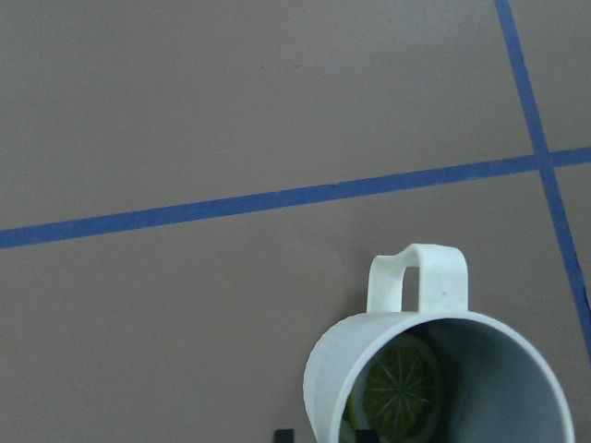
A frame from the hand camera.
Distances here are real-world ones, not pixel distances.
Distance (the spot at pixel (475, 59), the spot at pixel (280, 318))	20 centimetres
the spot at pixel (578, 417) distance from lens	24 centimetres
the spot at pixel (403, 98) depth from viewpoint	26 centimetres
